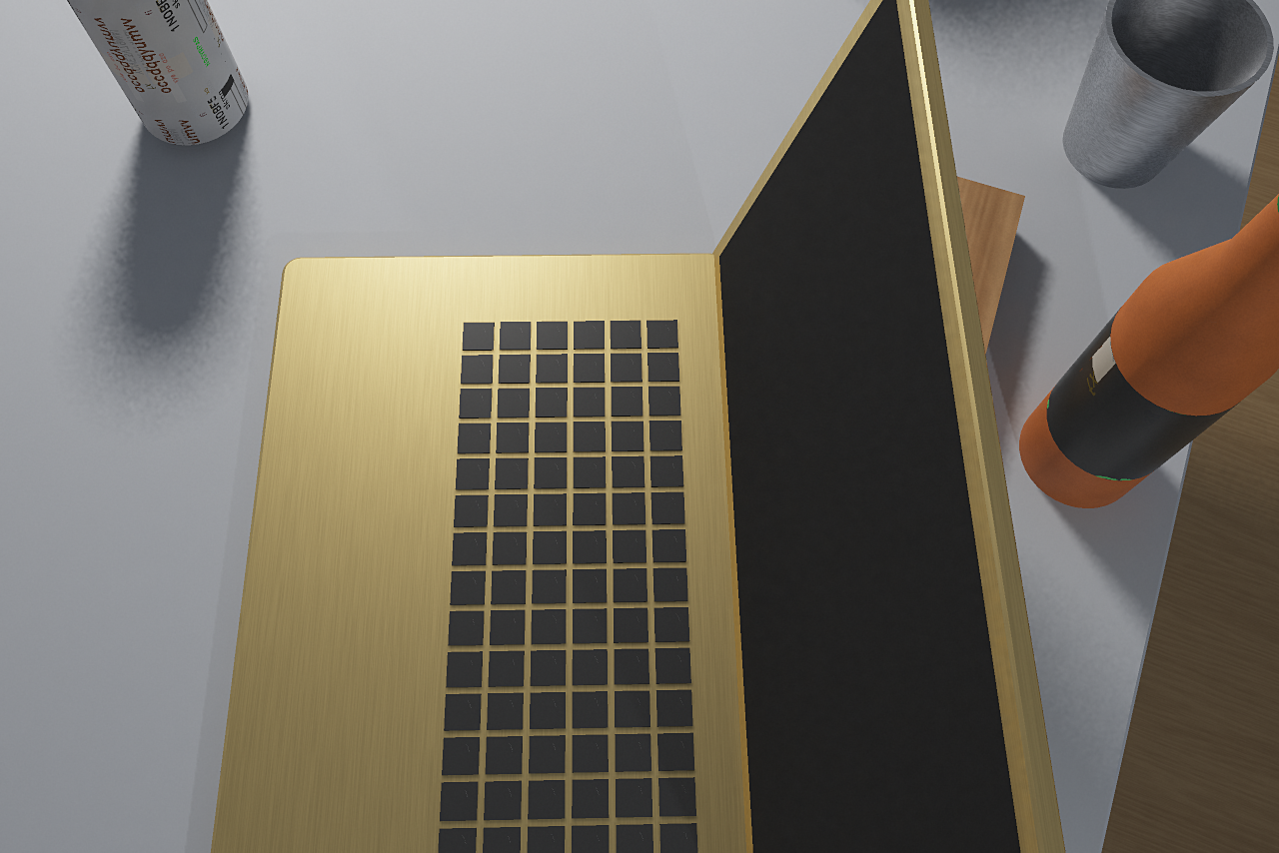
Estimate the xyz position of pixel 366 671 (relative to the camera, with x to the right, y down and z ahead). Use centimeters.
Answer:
(-12.4, 11.2, 50.2)

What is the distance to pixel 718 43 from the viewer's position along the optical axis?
66.4 centimetres

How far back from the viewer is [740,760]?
0.49 metres

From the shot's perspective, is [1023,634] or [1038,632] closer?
[1023,634]

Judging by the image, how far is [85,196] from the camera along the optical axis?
61.5 cm

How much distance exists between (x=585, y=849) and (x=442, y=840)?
6.1cm

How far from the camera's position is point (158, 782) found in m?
0.49

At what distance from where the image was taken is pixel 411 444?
21.50 inches

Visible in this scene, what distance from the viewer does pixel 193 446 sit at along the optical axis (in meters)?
0.56

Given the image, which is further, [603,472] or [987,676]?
[603,472]

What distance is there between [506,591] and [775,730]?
0.14 metres

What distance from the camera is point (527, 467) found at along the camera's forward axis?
1.775 ft

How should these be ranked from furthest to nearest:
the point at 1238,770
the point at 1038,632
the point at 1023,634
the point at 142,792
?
the point at 1238,770 → the point at 1038,632 → the point at 142,792 → the point at 1023,634

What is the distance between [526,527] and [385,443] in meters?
0.08

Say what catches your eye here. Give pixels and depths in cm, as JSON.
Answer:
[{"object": "cup", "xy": [1149, 113], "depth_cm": 55.8}]

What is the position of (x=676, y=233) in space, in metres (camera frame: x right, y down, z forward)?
(0.021, -0.107, 0.611)

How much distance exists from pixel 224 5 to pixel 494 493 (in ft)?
1.20

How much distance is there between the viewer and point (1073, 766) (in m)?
0.50
